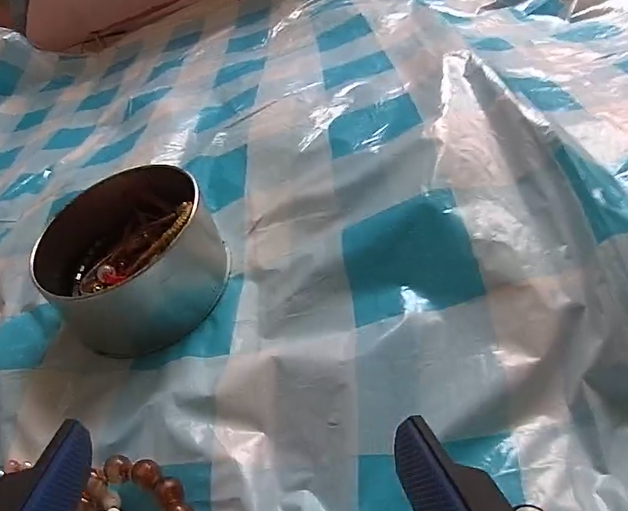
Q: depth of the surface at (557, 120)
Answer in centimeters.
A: Around 22.7 centimeters.
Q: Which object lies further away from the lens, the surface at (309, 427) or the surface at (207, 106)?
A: The surface at (207, 106).
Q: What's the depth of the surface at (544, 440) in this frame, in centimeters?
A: Around 13.7 centimeters.
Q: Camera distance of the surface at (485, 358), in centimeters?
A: Around 16.2 centimeters.
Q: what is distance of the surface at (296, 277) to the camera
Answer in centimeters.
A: Around 22.0 centimeters.
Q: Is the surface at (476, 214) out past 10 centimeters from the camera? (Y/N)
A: Y.
